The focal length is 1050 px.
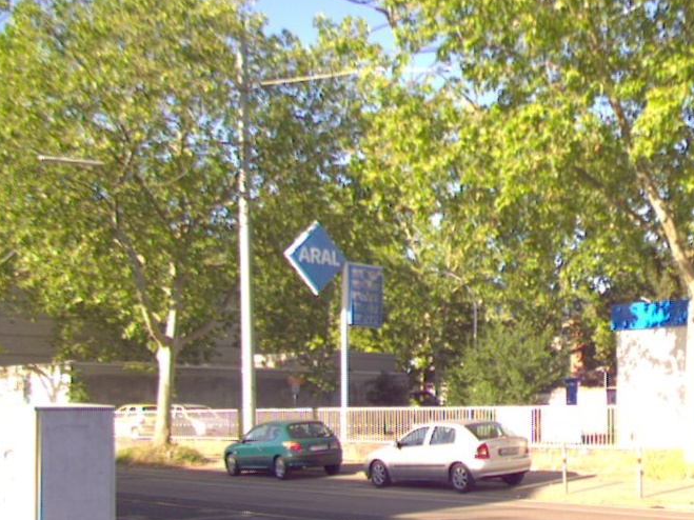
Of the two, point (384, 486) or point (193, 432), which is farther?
point (193, 432)

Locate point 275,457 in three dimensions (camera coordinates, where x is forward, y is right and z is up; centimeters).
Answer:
(2620, -171, -470)

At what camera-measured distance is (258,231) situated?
35171 millimetres

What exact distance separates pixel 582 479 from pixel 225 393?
32.1 m

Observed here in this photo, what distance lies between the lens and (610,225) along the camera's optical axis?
2507 cm

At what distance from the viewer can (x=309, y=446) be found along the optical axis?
26046mm

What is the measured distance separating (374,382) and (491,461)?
37.4 metres

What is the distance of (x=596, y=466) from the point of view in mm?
23226

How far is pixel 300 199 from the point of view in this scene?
3572cm

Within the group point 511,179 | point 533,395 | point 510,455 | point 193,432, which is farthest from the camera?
point 193,432

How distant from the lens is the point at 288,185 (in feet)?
125

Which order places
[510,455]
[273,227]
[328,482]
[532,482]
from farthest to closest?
[273,227] → [328,482] → [532,482] → [510,455]

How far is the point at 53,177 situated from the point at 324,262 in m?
7.45

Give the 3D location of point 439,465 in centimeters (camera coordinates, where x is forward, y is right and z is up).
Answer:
(2118, 188, -404)

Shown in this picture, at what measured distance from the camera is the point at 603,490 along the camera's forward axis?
1970cm

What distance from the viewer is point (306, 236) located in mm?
34790

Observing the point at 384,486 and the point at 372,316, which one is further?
the point at 372,316

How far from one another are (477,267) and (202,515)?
41.3 meters

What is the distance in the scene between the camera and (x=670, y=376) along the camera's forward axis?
2654 cm

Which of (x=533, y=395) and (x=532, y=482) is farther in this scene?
(x=533, y=395)

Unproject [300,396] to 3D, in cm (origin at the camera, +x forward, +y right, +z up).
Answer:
(5497, -224, -681)

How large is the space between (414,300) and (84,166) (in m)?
26.3

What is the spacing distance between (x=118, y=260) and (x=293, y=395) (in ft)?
55.1
